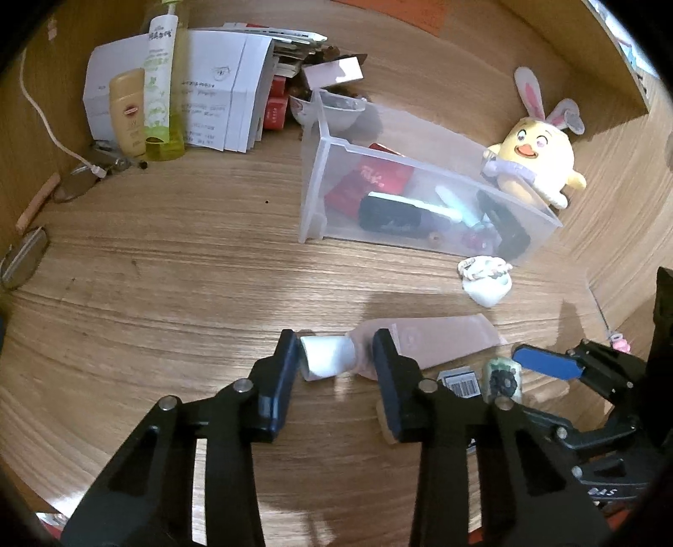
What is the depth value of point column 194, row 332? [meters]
Approx. 0.119 m.

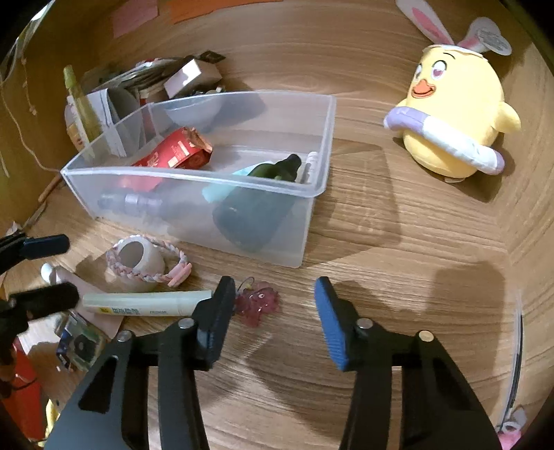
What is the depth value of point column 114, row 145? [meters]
Approx. 0.198 m.

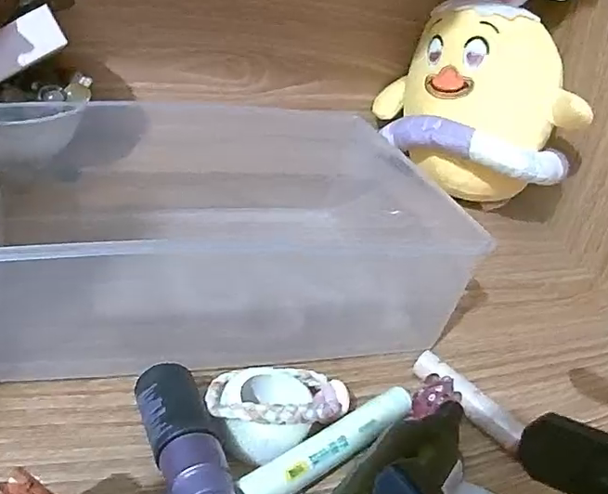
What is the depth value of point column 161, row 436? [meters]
Approx. 0.192 m.

